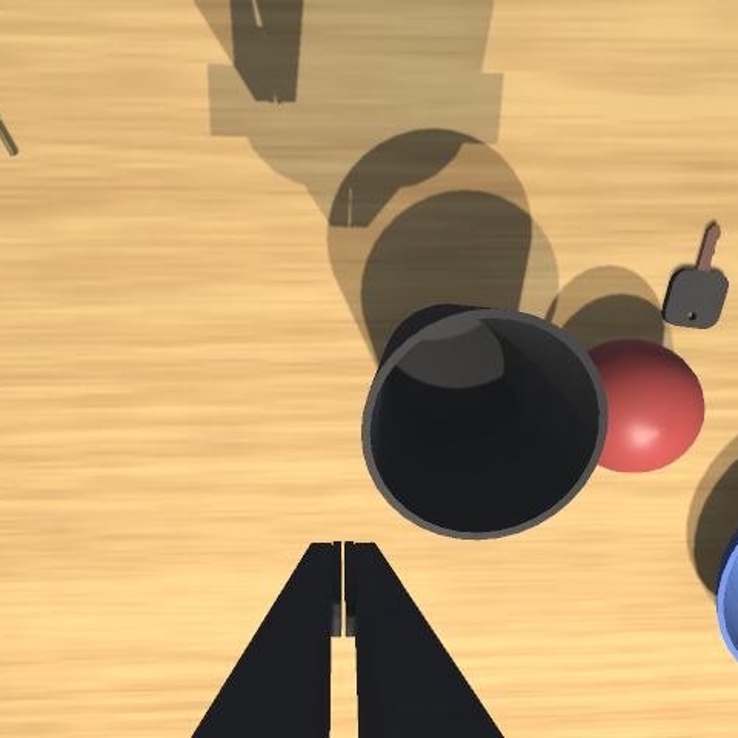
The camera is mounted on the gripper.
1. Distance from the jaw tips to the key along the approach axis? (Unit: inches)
Looking down the gripper's axis, the fingertips are behind the key by 5.7 inches.
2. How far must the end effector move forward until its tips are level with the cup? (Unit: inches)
Only counting the approach direction, the cup is forward of the fingertip plane by 5.4 inches.
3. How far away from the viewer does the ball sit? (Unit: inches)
In this image, the depth of the ball is roughly 8.9 inches.
